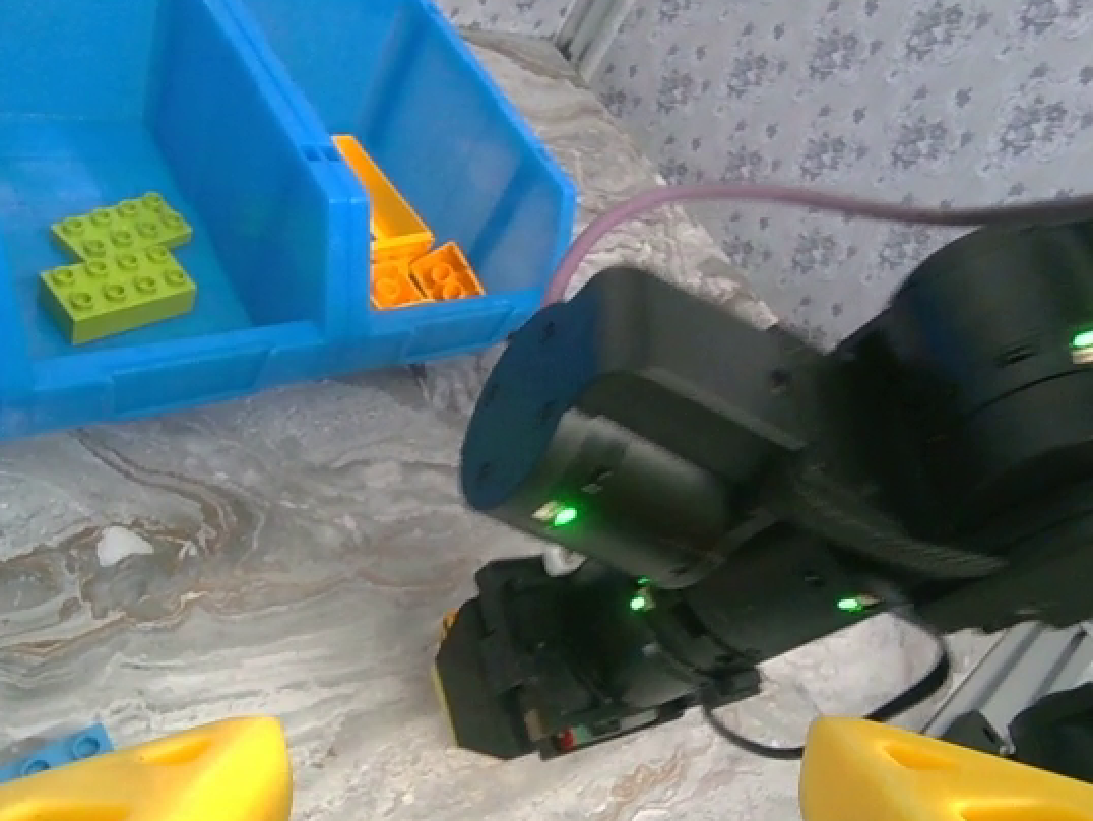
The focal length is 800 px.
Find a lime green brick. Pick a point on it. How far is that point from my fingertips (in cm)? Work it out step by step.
Where the fingertips would meet: at (545, 762), depth ≈ 9.3 cm
Lime green brick: at (102, 297), depth ≈ 38.0 cm
Ahead = object depth − fingertip depth = 38.0 − 9.3 = 28.7 cm
Right of the fingertips ≈ -20.8 cm
Down from the fingertips ≈ -11.4 cm
Distance = √(ahead² + right² + down²) = √(28.7² + (-20.8)² + (-11.4)²) = 37.2 cm
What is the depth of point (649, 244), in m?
0.69
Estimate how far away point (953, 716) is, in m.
0.54
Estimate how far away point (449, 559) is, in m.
0.42
